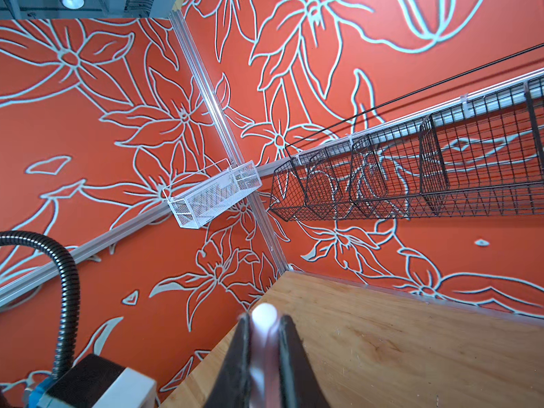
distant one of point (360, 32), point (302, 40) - point (302, 40)
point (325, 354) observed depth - 54 cm
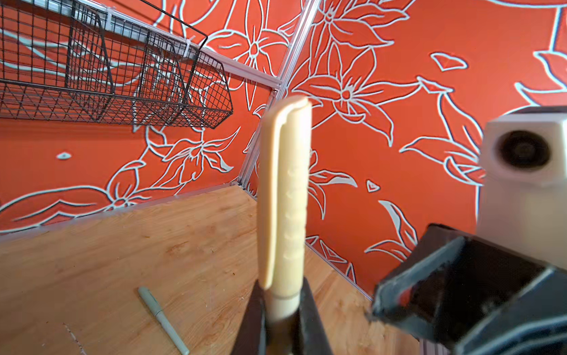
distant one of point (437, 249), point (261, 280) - point (437, 249)
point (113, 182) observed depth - 53 cm
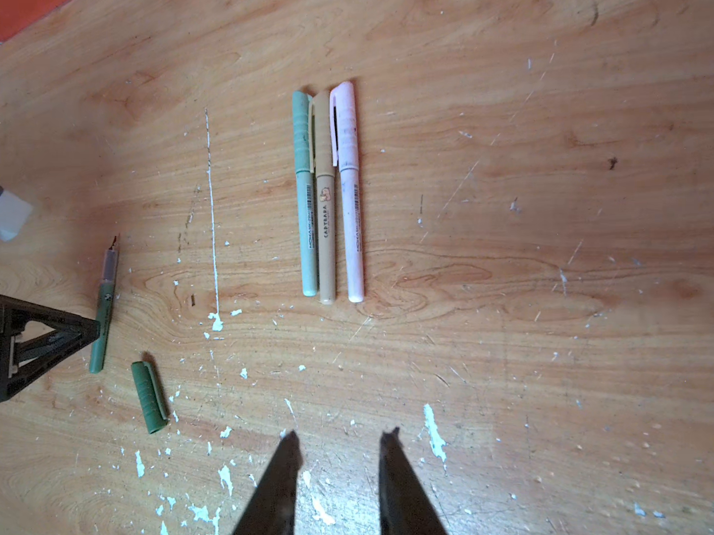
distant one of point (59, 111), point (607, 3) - point (59, 111)
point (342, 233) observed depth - 22 cm
